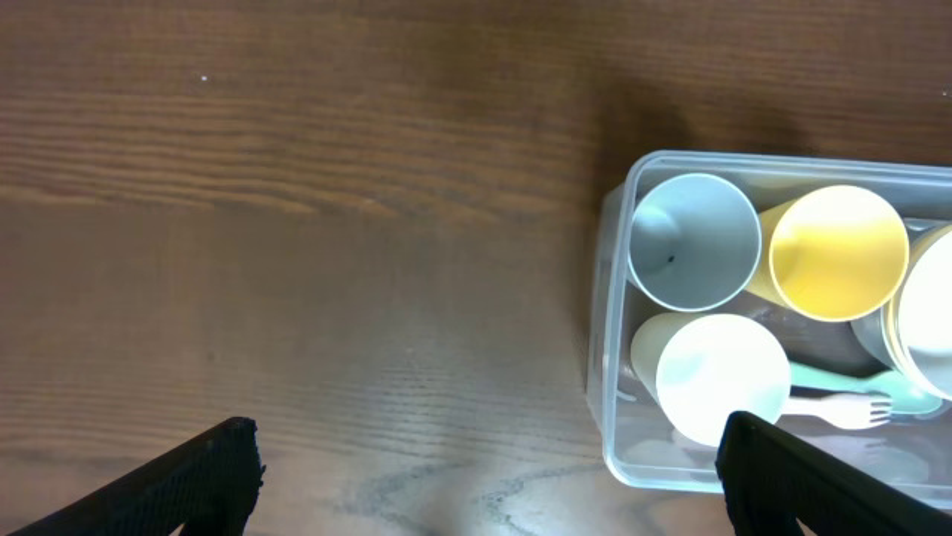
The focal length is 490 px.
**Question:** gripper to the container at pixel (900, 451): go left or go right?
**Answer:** right

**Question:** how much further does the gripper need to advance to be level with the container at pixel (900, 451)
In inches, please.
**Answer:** 7.8

